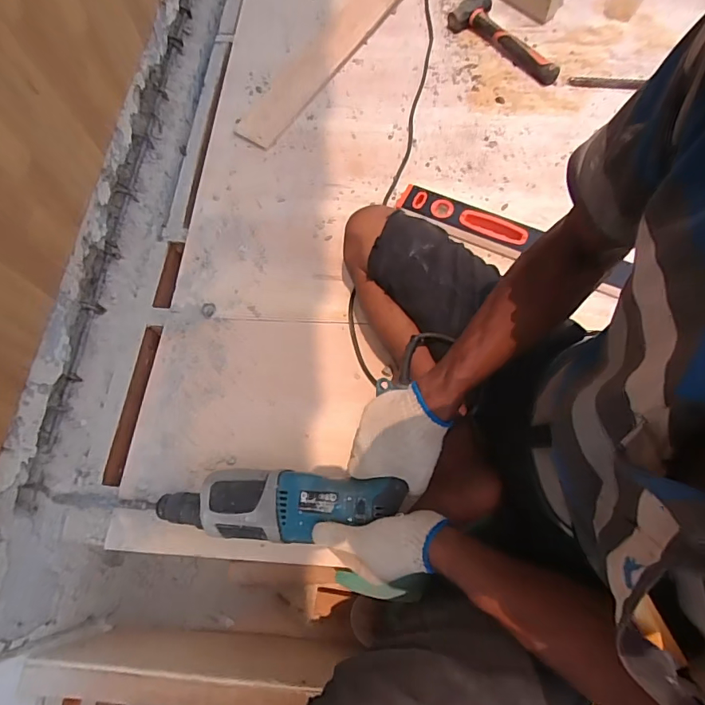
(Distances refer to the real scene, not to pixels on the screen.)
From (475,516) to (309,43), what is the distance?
1.052 meters

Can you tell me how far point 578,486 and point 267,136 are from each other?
84.0 cm

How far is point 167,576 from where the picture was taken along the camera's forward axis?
2.813 feet

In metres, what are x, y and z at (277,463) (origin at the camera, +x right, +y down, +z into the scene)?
(-0.113, 0.168, 0.705)

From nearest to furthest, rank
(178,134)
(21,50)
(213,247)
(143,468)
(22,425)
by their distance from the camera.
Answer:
1. (21,50)
2. (22,425)
3. (143,468)
4. (213,247)
5. (178,134)

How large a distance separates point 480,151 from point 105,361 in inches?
31.35

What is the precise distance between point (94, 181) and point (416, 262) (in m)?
0.506

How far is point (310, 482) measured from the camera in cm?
58.1

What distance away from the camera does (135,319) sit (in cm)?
82.1

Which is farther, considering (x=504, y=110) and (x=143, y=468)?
(x=504, y=110)

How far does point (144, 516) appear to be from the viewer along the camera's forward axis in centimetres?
67.2

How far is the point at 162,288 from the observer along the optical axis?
0.856 metres

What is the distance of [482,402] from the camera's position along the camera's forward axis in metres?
0.614

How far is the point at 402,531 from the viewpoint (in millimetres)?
515

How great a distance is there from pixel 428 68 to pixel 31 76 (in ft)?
2.427

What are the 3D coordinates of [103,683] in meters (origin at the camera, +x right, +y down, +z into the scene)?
(-0.329, 0.438, 0.633)

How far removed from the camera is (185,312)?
814 mm

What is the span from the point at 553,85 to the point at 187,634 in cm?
125.7

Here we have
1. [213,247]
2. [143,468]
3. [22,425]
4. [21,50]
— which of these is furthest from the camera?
[213,247]

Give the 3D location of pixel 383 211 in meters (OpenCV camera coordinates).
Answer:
(0.050, -0.222, 0.719)

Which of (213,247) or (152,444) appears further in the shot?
(213,247)

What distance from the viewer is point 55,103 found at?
0.615 m

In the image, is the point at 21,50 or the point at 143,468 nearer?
the point at 21,50
